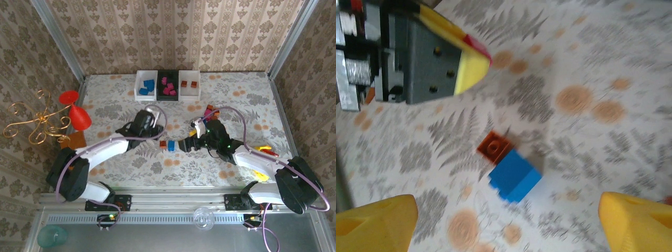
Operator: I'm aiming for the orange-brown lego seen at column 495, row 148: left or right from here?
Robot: Confirmed: left.
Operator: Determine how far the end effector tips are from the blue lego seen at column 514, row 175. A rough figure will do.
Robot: Distance is 4 inches.
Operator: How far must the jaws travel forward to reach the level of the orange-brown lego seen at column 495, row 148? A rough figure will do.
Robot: Something like 5 inches.
